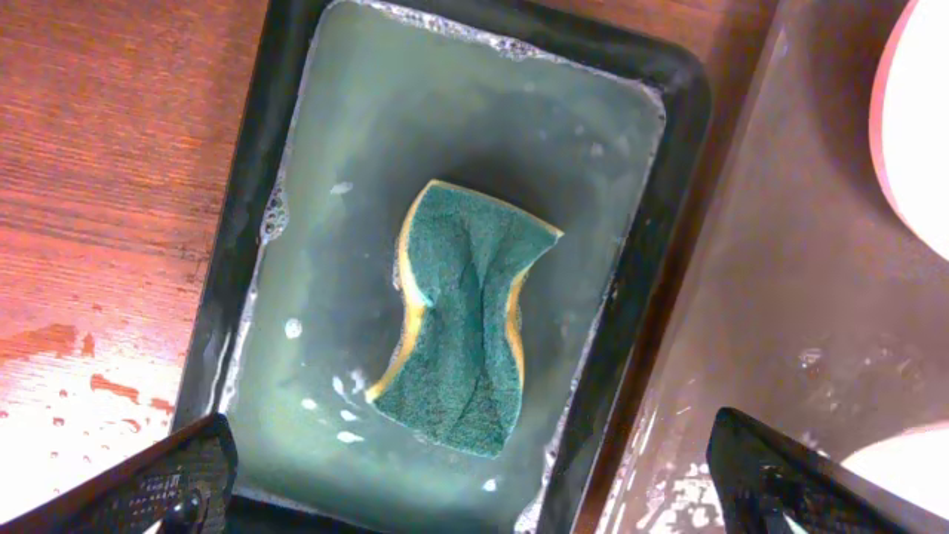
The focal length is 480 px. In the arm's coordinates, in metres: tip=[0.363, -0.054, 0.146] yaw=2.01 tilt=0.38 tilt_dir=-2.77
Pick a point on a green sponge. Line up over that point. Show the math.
Green sponge: at (461, 321)
Spot straight below the gripper: (465, 320)
Offset right in the image ≈ -0.001 m
Offset up in the image ≈ 0.000 m
Image right, in the arm's axes = (cos(yaw), sin(yaw)) = (cos(2.01), sin(2.01)) = (-0.425, 0.905)
Image up, in the arm's axes = (-sin(yaw), cos(yaw)) = (-0.905, -0.425)
Move = offset right × image right + offset up × image up = -0.001 × (-0.425, 0.905) + 0.000 × (-0.905, -0.425) = (0.000, -0.001) m
New position = tip + move = (0.363, -0.054) + (0.000, -0.001) = (0.363, -0.055) m
Length of the move = √(0.000² + (-0.001)²) = 0.001 m
Lined up before moving (within 0.02 m)? 0.001 < 0.02, so yes
